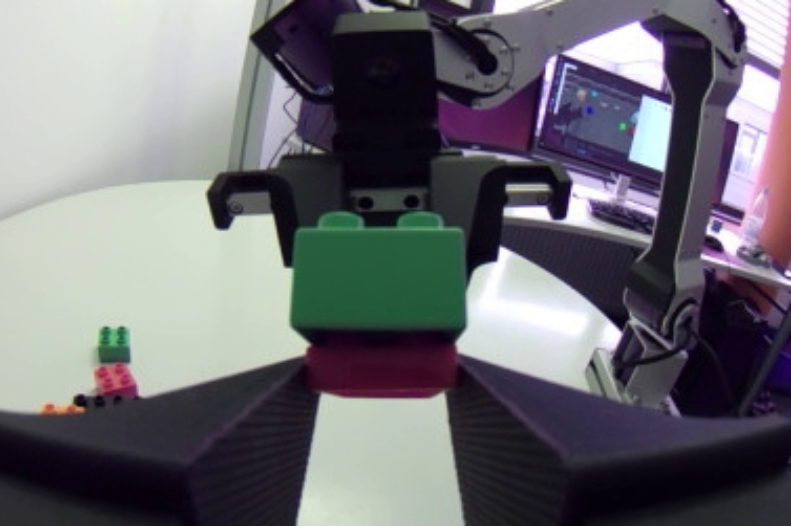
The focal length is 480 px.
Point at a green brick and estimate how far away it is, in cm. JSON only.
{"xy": [380, 275], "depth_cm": 8.5}
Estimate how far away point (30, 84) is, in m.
0.592
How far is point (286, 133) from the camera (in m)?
1.563
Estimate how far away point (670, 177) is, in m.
0.419
